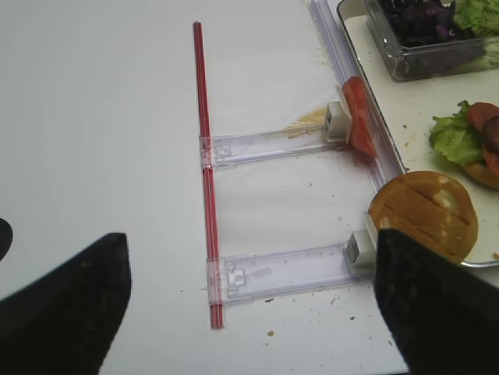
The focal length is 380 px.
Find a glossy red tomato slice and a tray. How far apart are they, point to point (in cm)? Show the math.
Glossy red tomato slice: pixel (354, 90), depth ≈ 33.8 cm
Tray: pixel (406, 105), depth ≈ 37.4 cm
Gap across the image ≈ 6.1 cm
Depth gap = 37.4 - 33.8 = 3.6 cm
Straight-line distance = sqrt(gap across the image^2 + depth gap^2) = sqrt(6.1^2 + 3.6^2) = 7.1 cm
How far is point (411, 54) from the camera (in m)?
0.357
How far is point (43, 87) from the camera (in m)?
0.413
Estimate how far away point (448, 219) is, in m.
0.268
